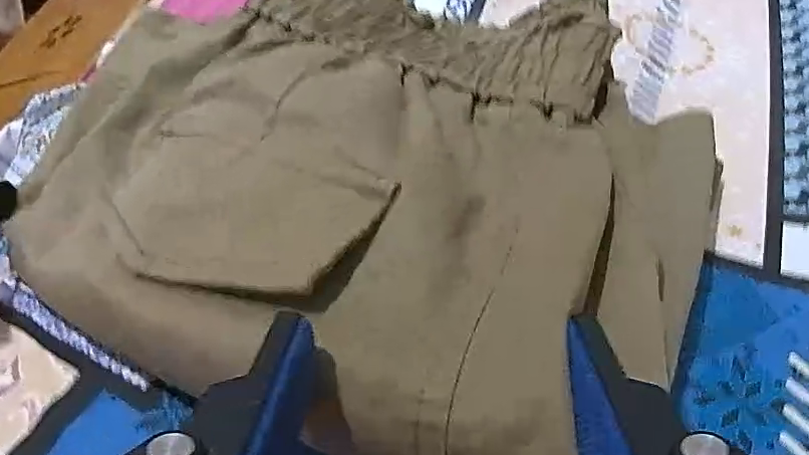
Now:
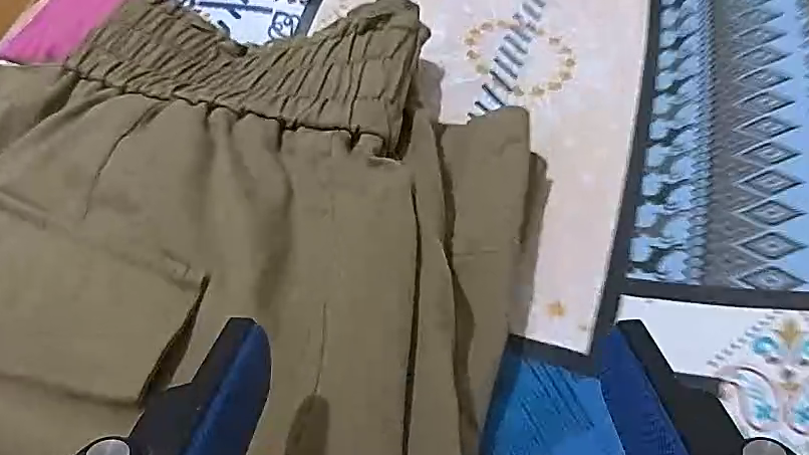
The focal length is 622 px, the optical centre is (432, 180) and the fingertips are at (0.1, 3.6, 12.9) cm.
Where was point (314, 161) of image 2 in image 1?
[508, 129]
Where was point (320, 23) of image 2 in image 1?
[497, 11]
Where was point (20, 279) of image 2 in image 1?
[205, 193]
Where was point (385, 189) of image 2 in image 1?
[580, 151]
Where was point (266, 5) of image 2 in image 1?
out of view
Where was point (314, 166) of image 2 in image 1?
[508, 133]
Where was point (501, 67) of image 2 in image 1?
[654, 51]
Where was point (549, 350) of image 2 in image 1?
[733, 263]
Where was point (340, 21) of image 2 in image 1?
[530, 15]
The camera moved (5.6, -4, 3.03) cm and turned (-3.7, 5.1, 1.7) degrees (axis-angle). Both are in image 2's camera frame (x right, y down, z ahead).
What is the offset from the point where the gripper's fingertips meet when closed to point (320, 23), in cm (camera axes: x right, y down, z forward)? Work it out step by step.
Same point in image 1: (497, 11)
Lens distortion: small
Corrected for the turn = (497, 11) rotated by (3.7, -5.1, -1.7) degrees = (436, -33)
Shift in x = 436 − 320 = 116 px
Pixels from centre = 436 − 432 = 4 px
Depth = (focal length × move right − pixels from centre × move ahead) ÷ shift = (622 × 5.6 − 4 × 3.03) ÷ 116 = (3483.2 − 12.12) ÷ 116 = 3471.08 ÷ 116 = 29.9 cm
Right of the camera ≈ -5.5 cm
Down from the camera ≈ -7.8 cm
From the fingertips = (right, down, depth) − fingertips = (-5.5, -7.8, 29.9) − (0.1, 3.6, 12.9) = (-5.6, -11.4, 17.0) cm
Between the fingers? no
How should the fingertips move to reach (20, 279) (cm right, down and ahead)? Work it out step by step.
Same point in image 1: (205, 193)
Lens distortion: too large to triangulate
Depth by eye ≈ 17.2 cm
Right of the camera ≈ -13.7 cm
Down from the camera ≈ 3.3 cm
From the fingertips = (right, down, depth) − fingertips = (-13.7, 3.3, 17.2) − (0.1, 3.6, 12.9) = (-13.8, -0.3, 4.3) cm
Between the fingers? no
